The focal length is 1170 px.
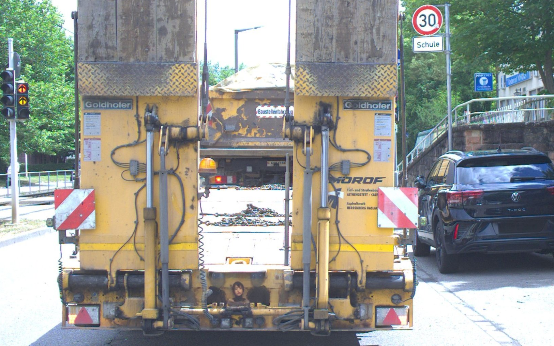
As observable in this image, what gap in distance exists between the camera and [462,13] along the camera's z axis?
2649 centimetres

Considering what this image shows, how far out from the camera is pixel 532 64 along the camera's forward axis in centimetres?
2502

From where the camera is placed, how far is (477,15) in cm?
2566

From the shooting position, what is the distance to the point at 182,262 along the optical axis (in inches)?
325

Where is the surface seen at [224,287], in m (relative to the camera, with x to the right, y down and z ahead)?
(-0.39, 0.83, 8.50)

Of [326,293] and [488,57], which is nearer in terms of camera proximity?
[326,293]

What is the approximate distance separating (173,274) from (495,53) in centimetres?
1818

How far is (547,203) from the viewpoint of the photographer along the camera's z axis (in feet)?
46.5

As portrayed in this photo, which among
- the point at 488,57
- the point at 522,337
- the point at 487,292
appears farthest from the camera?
the point at 488,57

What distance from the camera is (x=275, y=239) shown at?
30.5ft

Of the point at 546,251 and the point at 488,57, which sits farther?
the point at 488,57

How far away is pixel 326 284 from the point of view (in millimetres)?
8125

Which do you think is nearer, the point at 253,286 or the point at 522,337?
the point at 253,286

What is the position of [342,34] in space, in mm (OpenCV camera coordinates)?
(456, -956, 8089)

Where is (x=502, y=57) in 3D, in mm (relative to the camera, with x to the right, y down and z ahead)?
(4843, -2473, 25091)

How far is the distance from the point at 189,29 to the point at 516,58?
1966 cm

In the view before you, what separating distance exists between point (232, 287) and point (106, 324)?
0.94m

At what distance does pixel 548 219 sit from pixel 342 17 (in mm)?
6897

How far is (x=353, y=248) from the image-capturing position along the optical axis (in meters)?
8.24

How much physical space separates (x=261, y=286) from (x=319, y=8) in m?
2.01

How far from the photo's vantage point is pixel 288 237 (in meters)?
9.58

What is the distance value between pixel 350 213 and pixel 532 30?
56.9 feet

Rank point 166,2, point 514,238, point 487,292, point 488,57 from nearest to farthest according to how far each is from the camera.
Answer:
point 166,2 → point 487,292 → point 514,238 → point 488,57
